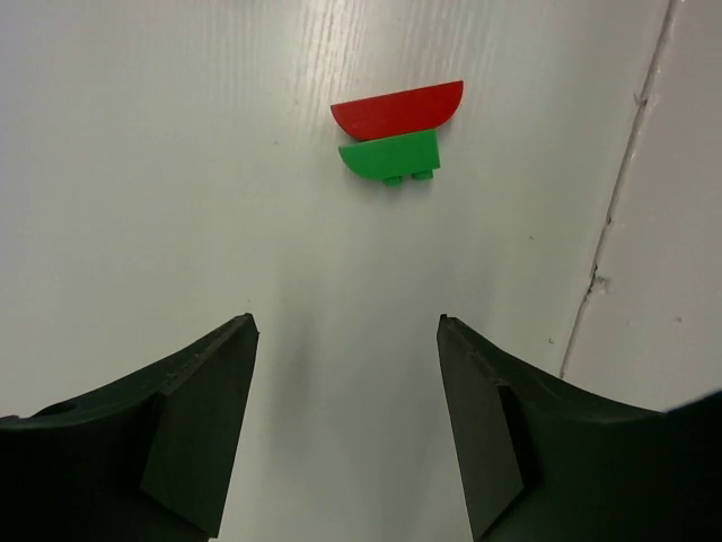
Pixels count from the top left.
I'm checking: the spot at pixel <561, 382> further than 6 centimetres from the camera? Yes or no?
Yes.

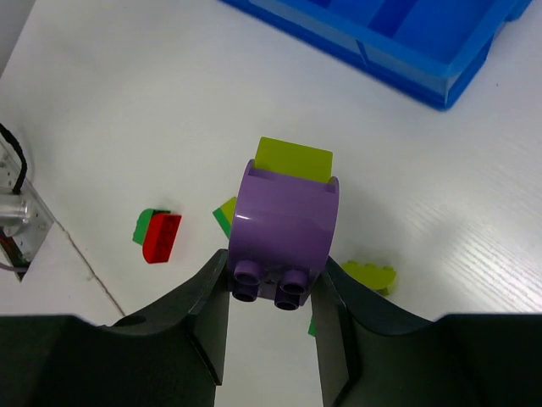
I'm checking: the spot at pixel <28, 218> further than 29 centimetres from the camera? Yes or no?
Yes.

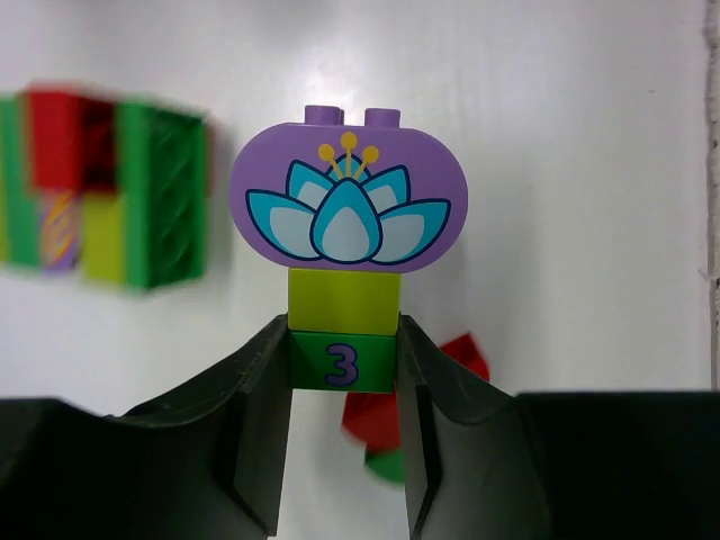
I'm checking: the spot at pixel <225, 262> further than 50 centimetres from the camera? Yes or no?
No.

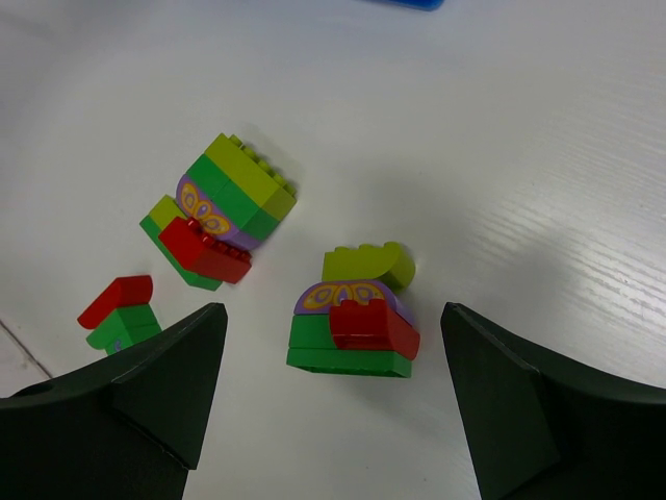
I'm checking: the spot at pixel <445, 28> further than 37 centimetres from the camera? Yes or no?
No.

